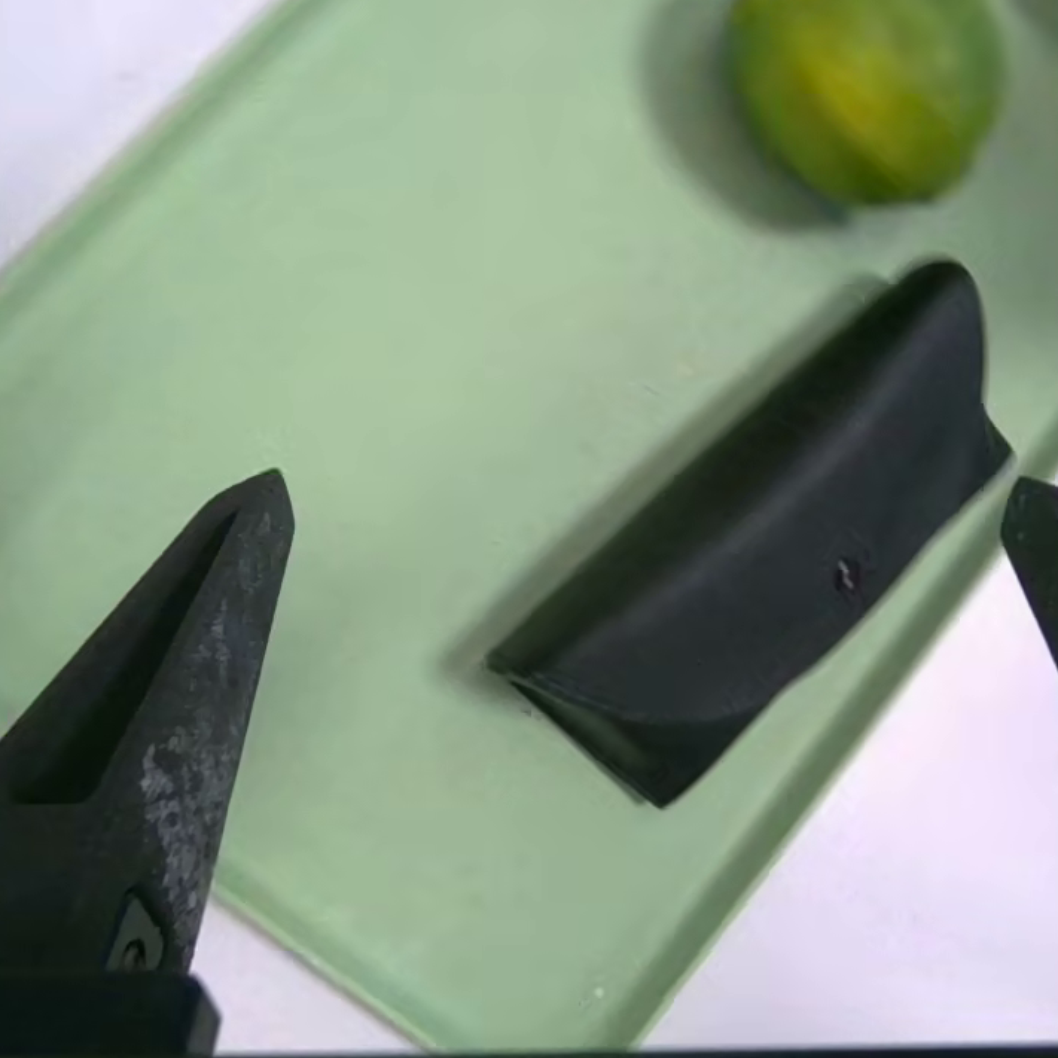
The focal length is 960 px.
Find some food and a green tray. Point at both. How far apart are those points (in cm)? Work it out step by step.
Food: at (866, 70), depth ~ 24.9 cm
Green tray: at (436, 283), depth ~ 28.1 cm
Offset in the image plane ~ 12.6 cm
Depth offset = 28.1 - 24.9 = 3.2 cm
Total distance = sqrt(offset in the image plane**2 + depth offset**2) = sqrt(12.6**2 + 3.2**2) = 13.0 cm
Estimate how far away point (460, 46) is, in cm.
28.4
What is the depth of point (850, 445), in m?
0.270
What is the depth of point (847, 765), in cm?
30.8
